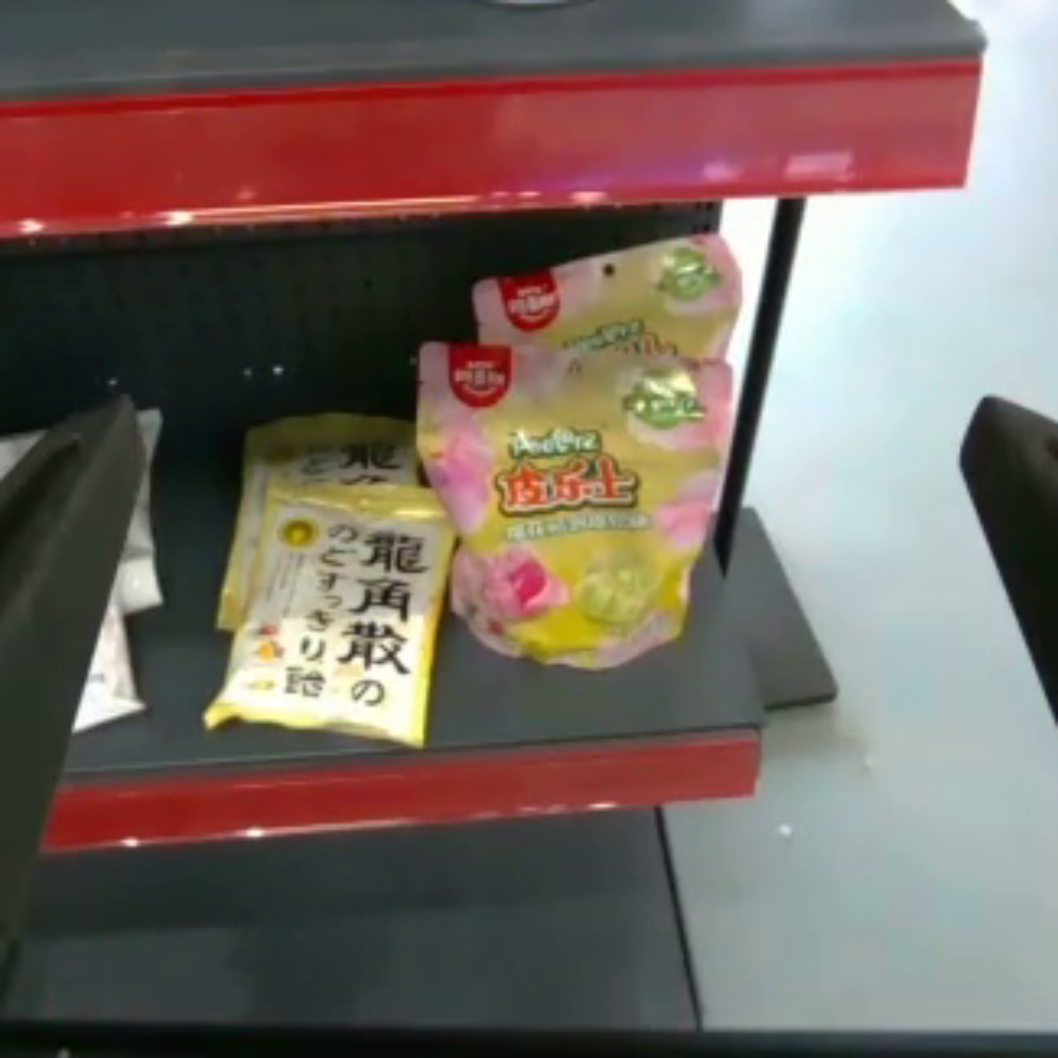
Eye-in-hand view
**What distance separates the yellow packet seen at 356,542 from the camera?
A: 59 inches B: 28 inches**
B

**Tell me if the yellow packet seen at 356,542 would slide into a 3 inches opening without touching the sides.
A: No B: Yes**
A

